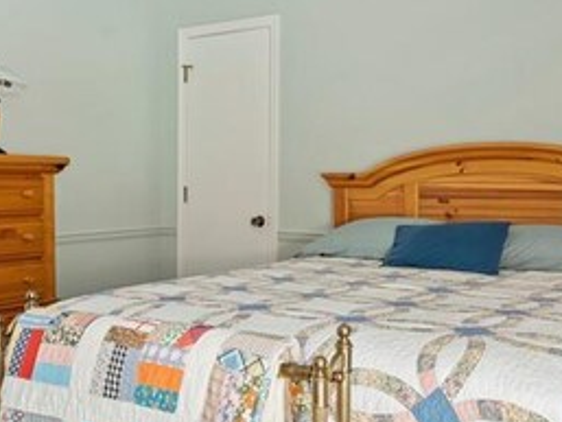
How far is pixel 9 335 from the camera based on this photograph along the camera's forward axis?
76.2 inches

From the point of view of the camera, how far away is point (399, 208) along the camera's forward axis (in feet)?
12.7

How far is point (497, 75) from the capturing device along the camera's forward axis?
3.69 m

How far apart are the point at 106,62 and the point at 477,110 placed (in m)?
2.17

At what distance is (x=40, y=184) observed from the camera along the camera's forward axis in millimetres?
3447

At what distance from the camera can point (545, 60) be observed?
3.57 metres

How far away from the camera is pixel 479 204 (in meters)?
3.63

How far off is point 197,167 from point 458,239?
204cm

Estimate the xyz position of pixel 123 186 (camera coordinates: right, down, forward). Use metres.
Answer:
(-0.97, -0.15, 4.57)

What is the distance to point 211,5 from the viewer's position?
4607mm

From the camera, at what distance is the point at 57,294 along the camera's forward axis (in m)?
4.01

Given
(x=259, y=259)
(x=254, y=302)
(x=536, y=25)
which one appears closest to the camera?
(x=254, y=302)

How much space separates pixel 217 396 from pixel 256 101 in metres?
3.10

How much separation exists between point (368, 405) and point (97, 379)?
60cm

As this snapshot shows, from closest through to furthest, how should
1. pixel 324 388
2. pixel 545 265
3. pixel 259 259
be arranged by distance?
pixel 324 388, pixel 545 265, pixel 259 259

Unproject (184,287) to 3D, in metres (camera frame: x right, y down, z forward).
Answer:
(-0.31, 0.25, 2.42)

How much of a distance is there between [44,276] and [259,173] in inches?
57.6

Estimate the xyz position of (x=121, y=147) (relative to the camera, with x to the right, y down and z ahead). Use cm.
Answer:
(-98, -39, 454)

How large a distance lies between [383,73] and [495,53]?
0.60 meters

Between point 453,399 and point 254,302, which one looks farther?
point 254,302

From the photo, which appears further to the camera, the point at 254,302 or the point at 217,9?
the point at 217,9

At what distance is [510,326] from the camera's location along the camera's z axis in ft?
5.99
